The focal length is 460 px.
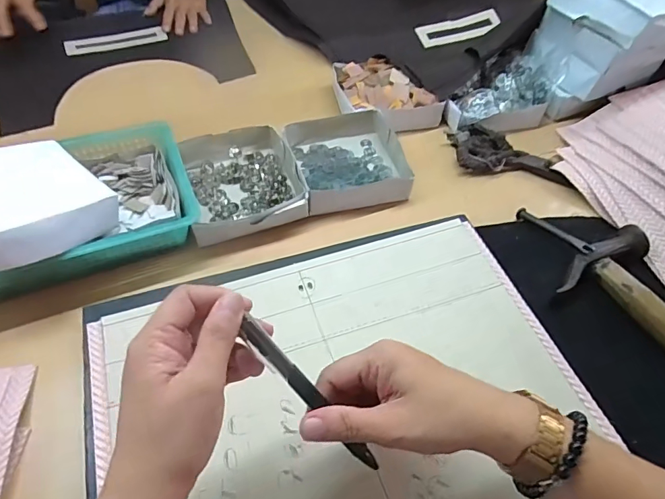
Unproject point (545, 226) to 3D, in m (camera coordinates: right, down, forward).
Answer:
(0.240, -0.025, 0.516)

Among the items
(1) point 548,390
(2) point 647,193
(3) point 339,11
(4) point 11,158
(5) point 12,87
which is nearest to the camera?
(1) point 548,390

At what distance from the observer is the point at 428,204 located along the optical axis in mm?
562

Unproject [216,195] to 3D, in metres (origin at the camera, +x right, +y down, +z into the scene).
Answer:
(-0.139, -0.065, 0.546)

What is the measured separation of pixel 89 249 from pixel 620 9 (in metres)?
0.655

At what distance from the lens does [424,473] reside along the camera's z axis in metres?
0.346

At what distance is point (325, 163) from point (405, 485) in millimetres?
386

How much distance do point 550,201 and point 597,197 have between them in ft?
0.171

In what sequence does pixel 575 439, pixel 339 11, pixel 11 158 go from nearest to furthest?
pixel 575 439, pixel 11 158, pixel 339 11

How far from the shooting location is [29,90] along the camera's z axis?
66.3 cm

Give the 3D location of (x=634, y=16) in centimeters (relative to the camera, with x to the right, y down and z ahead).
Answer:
(35.7, -27.6, 54.4)

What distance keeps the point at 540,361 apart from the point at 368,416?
21.2 centimetres

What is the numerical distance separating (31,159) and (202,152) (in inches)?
7.21

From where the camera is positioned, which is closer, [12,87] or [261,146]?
[261,146]

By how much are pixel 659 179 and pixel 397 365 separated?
451mm

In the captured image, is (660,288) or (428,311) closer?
(428,311)

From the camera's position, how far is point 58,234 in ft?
1.341

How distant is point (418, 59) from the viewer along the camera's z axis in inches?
29.37

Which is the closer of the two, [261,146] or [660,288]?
[660,288]

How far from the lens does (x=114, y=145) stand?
1.735 feet

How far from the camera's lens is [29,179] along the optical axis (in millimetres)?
432

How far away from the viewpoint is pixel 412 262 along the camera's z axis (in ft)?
1.513

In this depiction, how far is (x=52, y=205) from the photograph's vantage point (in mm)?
415
